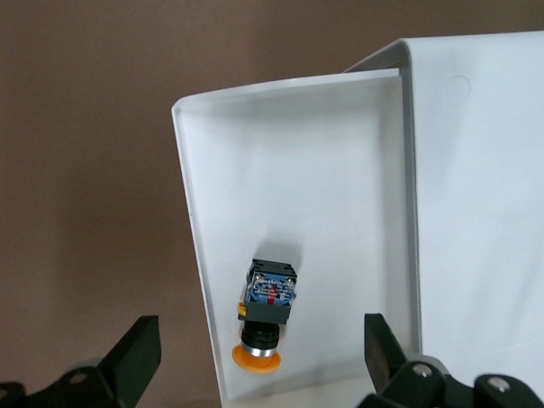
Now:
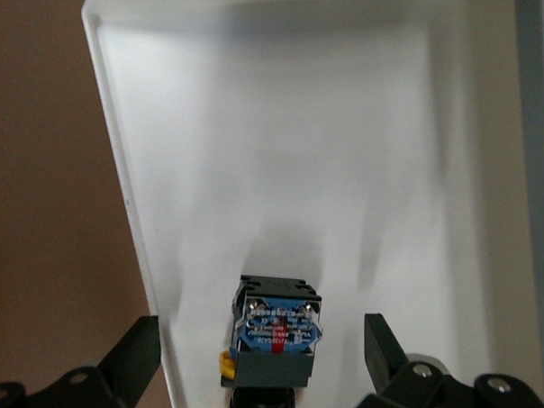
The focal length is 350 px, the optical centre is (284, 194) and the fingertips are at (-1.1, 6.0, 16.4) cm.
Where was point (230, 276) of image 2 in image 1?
[246, 258]
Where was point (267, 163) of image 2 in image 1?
[274, 194]
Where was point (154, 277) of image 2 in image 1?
[202, 257]
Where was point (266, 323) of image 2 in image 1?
[264, 287]
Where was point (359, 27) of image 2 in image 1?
[334, 111]
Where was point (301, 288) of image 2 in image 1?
[287, 269]
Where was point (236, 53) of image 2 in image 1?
[259, 128]
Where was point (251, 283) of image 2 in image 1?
[258, 264]
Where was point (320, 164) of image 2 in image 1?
[305, 194]
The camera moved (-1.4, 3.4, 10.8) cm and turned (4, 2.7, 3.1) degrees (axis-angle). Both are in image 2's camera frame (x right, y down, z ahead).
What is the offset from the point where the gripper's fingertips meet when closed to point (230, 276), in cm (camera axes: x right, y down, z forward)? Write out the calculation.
Match in image 1: (246, 258)
Lens distortion: small, but there's too little parallax to triangulate reliably
Estimated depth: about 16.7 cm
Right of the camera = (x - centre x) * depth / focal length = (230 - 284) * 16.7 / 350 = -2.6 cm
Down from the camera = (y - centre y) * depth / focal length = (276 - 194) * 16.7 / 350 = 3.9 cm
Offset = (right, down, depth) - fingertips = (-2.6, 3.9, 16.7) - (-1.1, 6.0, 16.4) = (-1.5, -2.1, 0.3) cm
Between the fingers? no
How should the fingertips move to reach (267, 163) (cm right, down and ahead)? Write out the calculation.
Match in image 1: (274, 194)
Lens distortion: small
Without the rotation = (274, 194) rotated by (-4, -2.7, -3.1) degrees = (258, 219)
Parallax in y = 219 - 163 = 56 px
Pixels from centre = 219 - 194 = 25 px
Depth = (focal length * move down - pixels from centre * move ahead) / parallax = (350 * 3.4 - 25 * 10.8) / 56 = (1190 - 270) / 56 = 920 / 56 = 16.4 cm
Right of the camera = (x - centre x) * depth / focal length = (267 - 284) * 16.4 / 350 = -0.8 cm
Down from the camera = (y - centre y) * depth / focal length = (163 - 194) * 16.4 / 350 = -1.5 cm
Offset = (right, down, depth) - fingertips = (-0.8, -1.5, 16.4) - (-1.1, 6.0, 16.4) = (0.3, -7.5, 0.0) cm
Between the fingers? no
